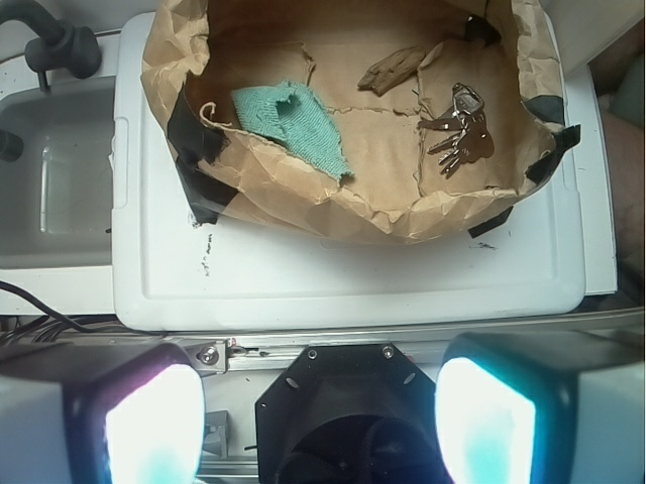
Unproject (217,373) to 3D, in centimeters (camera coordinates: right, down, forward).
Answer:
(-7.9, 11.2, 29.1)

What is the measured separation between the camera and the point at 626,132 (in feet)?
0.961

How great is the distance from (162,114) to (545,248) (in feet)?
1.075

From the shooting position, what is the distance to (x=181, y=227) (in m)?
0.299

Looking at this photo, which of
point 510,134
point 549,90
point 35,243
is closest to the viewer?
point 549,90

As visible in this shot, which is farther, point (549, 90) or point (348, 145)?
point (348, 145)

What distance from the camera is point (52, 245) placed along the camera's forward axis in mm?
345

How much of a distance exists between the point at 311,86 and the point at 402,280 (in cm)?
19.4

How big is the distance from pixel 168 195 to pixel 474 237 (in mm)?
279

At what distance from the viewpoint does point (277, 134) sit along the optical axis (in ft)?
0.868

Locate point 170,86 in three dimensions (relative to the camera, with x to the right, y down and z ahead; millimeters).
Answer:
(-76, -89, 179)

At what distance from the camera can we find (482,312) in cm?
28.9

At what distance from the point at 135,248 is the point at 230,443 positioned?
194mm

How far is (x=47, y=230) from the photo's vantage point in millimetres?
349

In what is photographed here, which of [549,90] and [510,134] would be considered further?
[510,134]

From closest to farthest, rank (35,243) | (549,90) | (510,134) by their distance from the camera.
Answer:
(549,90) < (510,134) < (35,243)

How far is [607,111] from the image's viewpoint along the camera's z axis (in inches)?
11.60

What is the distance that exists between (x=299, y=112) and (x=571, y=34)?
0.256 metres

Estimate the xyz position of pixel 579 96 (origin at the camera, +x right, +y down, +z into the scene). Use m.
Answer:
(0.266, -0.147, 0.296)

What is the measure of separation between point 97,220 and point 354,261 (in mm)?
277

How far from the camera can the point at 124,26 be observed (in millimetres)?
310

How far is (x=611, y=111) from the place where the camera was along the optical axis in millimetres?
294

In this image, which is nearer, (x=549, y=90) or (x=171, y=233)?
(x=549, y=90)
